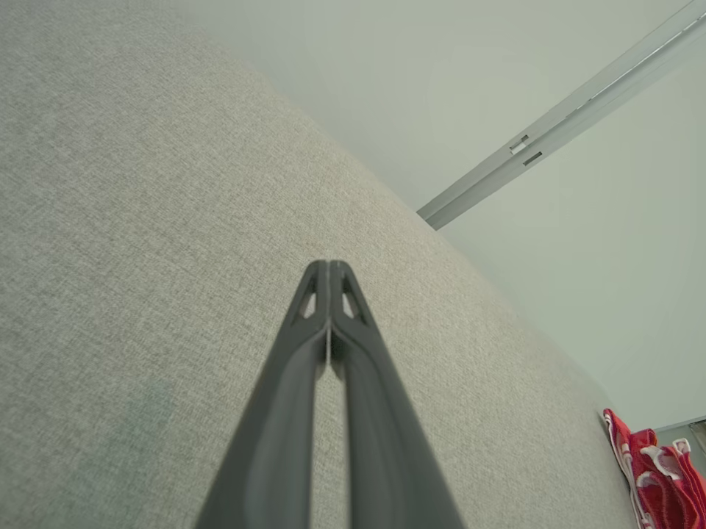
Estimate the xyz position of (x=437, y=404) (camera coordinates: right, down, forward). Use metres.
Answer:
(0.058, 0.098, 0.260)

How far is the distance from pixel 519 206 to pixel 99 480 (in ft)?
2.643

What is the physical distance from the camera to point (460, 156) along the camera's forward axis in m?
0.708

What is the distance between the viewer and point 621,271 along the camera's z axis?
0.840 m

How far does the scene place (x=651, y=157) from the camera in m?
0.682

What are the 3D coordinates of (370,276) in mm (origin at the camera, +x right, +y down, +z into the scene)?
(13, 9, 283)

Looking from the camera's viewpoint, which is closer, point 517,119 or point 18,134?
point 18,134

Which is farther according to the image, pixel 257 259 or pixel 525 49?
pixel 525 49

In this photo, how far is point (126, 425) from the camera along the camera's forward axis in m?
0.127

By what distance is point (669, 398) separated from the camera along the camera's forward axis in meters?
1.083

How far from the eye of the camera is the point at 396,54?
0.604m

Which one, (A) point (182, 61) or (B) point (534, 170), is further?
(B) point (534, 170)

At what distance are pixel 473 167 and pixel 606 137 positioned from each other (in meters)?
0.228

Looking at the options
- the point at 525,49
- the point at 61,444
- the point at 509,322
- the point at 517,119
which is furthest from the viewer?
the point at 517,119

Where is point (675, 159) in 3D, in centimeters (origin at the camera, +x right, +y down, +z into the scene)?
(58.3, -19.2, 68.0)

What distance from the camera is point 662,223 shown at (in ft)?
2.497

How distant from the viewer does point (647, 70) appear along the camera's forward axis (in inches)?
23.37

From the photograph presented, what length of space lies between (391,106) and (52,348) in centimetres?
65.4

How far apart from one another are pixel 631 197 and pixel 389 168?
0.469m

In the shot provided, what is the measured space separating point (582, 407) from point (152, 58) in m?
0.601

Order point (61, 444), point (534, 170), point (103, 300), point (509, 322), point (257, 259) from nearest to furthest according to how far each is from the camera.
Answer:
point (61, 444), point (103, 300), point (257, 259), point (509, 322), point (534, 170)

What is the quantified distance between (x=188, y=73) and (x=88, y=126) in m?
0.116

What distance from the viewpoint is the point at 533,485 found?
29.5 centimetres
